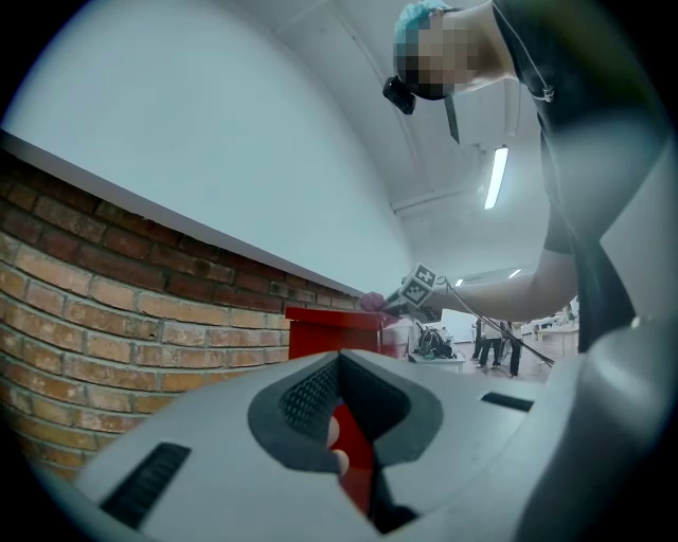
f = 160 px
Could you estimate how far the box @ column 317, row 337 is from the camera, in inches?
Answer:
About 10.6 in from the camera.
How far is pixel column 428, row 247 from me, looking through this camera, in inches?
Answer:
It's 130.1 in away.
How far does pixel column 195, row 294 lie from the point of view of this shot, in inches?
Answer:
Looks like 12.6 in.
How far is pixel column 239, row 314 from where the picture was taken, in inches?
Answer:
The camera is 16.3 in from pixel column 239, row 314.
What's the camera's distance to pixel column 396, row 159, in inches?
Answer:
Roughly 68.6 in.
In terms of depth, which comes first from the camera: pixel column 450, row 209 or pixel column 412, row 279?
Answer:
That would be pixel column 412, row 279.
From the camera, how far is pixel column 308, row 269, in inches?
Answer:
Roughly 20.1 in from the viewpoint.
